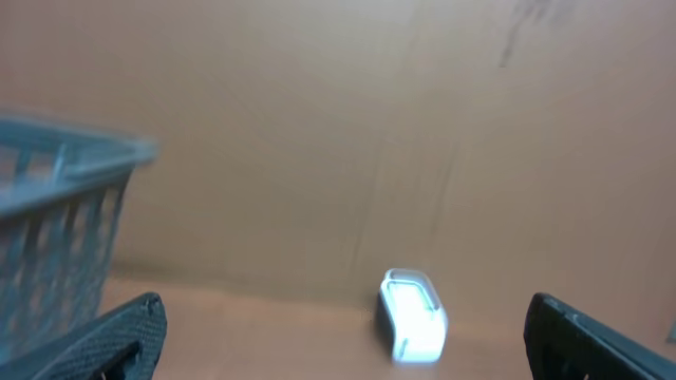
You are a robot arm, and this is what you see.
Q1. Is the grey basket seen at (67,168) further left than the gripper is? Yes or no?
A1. yes

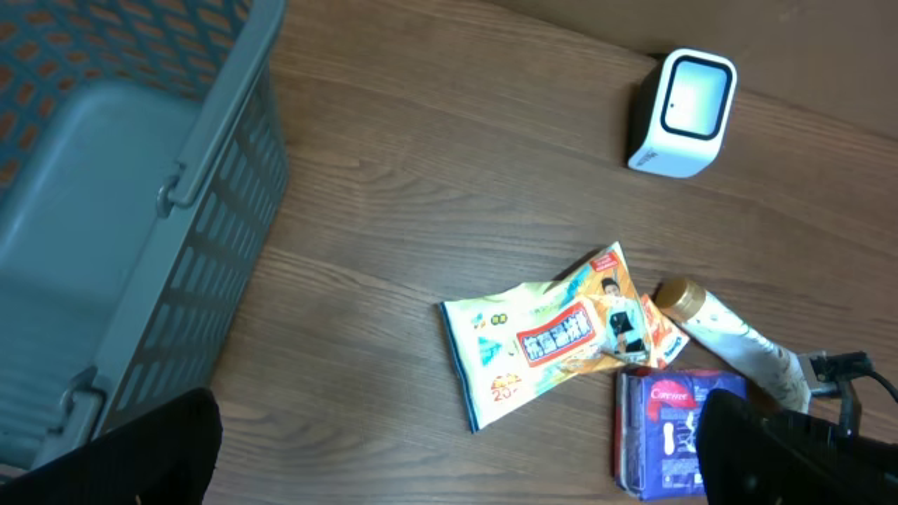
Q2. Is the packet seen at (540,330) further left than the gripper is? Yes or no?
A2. no

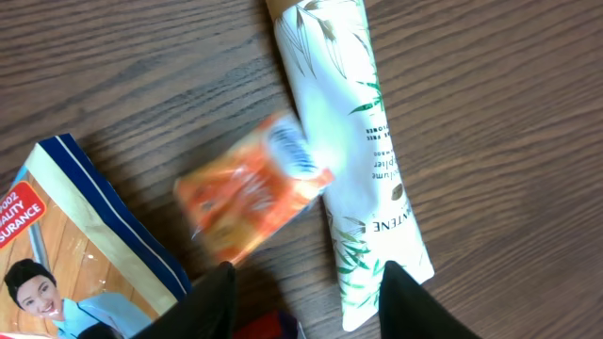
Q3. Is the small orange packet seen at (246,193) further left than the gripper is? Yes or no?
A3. yes

